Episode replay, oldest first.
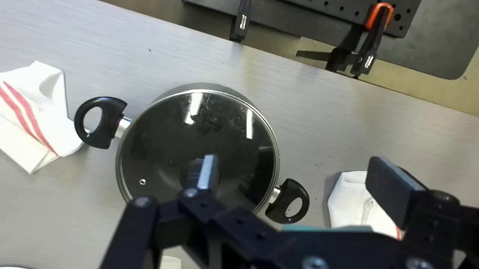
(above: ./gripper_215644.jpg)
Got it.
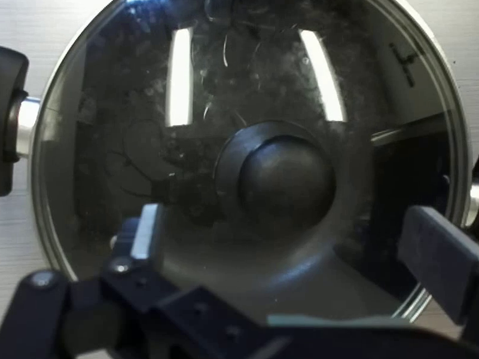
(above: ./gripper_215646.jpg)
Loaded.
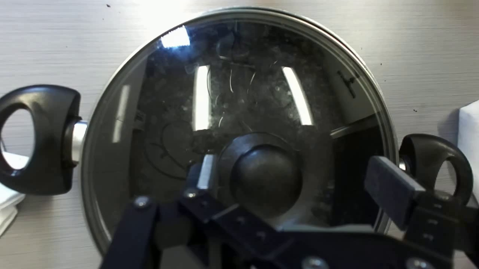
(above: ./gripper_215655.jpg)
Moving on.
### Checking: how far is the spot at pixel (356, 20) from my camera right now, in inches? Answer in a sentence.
The camera is separated from the spot at pixel (356, 20) by 13.1 in.

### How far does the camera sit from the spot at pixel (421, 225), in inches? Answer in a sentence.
From the viewpoint of this photo, the spot at pixel (421, 225) is 3.6 in away.

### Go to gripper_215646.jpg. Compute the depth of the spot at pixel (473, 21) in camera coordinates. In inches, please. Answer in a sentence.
From where the picture was taken, the spot at pixel (473, 21) is about 14.9 in away.

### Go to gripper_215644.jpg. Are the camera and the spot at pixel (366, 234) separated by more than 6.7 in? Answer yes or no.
no

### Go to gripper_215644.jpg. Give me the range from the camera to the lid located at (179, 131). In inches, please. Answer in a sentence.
The depth at the lid located at (179, 131) is 15.9 in.

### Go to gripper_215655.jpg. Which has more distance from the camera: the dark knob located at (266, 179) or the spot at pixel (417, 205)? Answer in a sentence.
Of the pair the spot at pixel (417, 205) and the dark knob located at (266, 179), the one farther out is the dark knob located at (266, 179).

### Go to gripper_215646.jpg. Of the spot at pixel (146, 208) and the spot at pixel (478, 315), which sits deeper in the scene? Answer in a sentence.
As for the spot at pixel (146, 208) and the spot at pixel (478, 315), the farther away is the spot at pixel (146, 208).

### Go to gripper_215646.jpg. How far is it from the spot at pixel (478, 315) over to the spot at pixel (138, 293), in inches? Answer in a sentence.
The Euclidean distance from the spot at pixel (478, 315) to the spot at pixel (138, 293) measures 2.9 in.

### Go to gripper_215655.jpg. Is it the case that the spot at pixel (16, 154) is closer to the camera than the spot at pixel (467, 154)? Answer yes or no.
yes

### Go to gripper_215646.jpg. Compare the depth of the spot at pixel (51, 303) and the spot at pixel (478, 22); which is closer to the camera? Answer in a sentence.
Of the spot at pixel (51, 303) and the spot at pixel (478, 22), nearest the camera position is the spot at pixel (51, 303).

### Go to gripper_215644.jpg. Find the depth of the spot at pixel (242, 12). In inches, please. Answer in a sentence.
The estimated depth of the spot at pixel (242, 12) from the camera is 16.4 in.

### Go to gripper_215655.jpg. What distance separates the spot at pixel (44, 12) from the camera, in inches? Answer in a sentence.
The spot at pixel (44, 12) sits 11.5 in from the camera.

